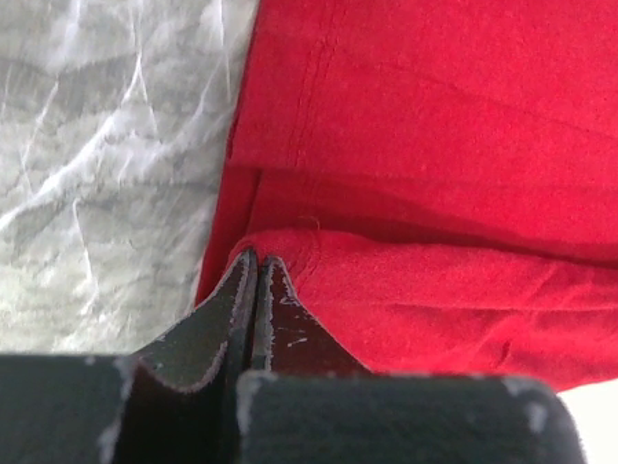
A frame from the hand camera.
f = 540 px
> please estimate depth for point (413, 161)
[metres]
0.192
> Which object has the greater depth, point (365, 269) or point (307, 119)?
point (365, 269)
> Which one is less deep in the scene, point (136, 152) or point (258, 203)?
point (136, 152)
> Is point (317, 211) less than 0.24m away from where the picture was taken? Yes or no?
yes
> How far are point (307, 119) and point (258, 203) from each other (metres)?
0.031
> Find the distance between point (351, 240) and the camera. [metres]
0.192
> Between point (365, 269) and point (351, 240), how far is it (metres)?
0.011
